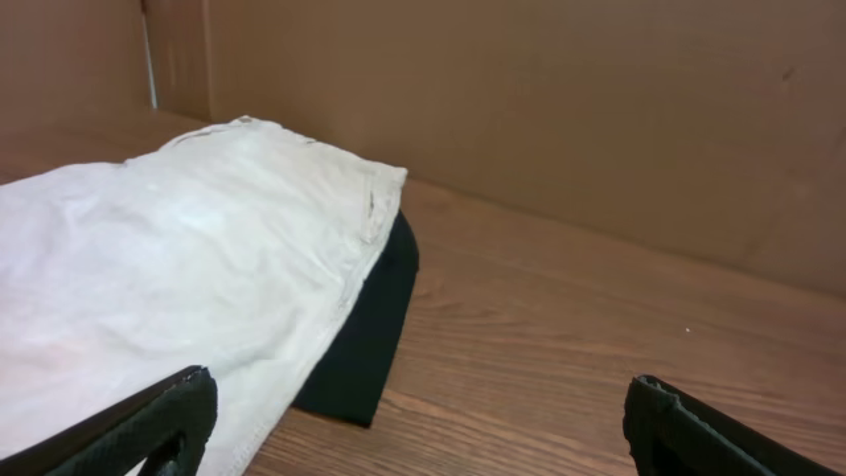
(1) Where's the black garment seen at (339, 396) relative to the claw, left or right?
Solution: Left.
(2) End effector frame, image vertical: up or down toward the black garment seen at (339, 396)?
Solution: Go down to aim at the black garment seen at (339, 396).
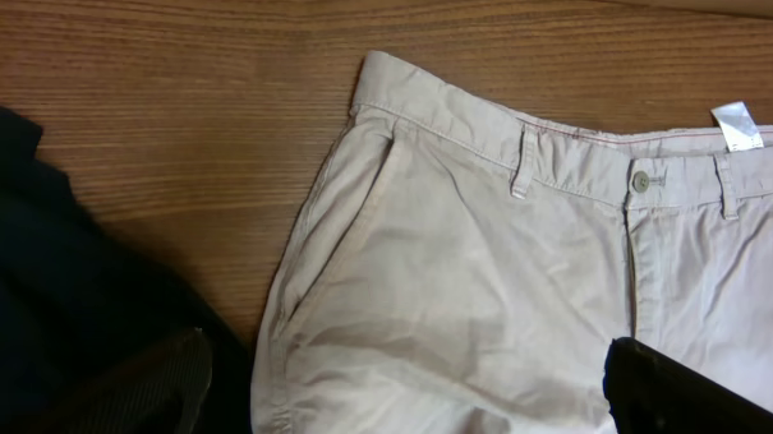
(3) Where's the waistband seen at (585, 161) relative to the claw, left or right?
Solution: Right.
